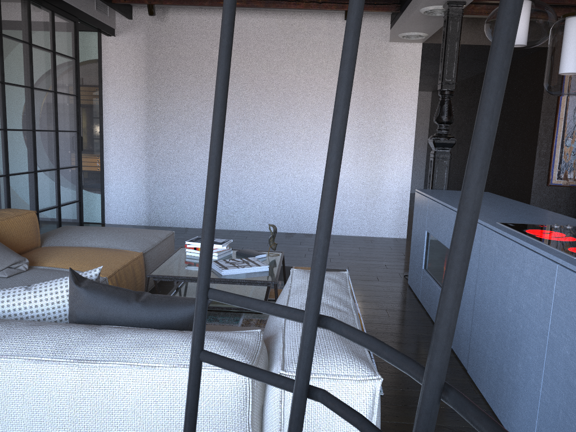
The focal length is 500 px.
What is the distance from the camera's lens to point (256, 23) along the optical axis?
6.09 metres

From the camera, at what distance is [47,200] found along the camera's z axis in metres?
4.81

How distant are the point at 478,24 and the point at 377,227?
272cm

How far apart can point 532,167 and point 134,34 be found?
5.24 meters

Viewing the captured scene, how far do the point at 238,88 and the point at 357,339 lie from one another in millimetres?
6138

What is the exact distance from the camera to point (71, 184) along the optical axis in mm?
5289

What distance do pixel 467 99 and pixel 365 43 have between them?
12.3 feet

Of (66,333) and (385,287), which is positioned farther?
(385,287)

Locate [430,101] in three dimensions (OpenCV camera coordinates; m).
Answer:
(3.36, -2.79, 11.81)

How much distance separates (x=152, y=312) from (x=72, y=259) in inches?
71.4

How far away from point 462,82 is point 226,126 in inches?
209

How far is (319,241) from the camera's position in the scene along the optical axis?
0.38 meters

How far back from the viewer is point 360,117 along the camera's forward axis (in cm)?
621

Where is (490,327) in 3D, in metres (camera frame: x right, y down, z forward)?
(0.97, 0.52, 2.40)

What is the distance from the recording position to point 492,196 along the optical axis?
12.7 feet

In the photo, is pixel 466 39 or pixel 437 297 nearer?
pixel 437 297

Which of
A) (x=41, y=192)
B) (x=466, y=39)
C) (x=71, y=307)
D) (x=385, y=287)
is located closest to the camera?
(x=71, y=307)

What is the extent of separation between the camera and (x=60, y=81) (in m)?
4.95

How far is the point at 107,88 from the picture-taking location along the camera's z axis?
20.7 feet

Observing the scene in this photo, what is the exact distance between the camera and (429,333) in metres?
3.25

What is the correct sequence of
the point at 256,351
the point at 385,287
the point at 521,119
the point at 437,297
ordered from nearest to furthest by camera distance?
the point at 256,351 → the point at 437,297 → the point at 385,287 → the point at 521,119

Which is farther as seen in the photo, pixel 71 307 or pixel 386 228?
pixel 386 228

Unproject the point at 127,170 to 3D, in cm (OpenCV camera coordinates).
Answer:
(-207, -63, 645)
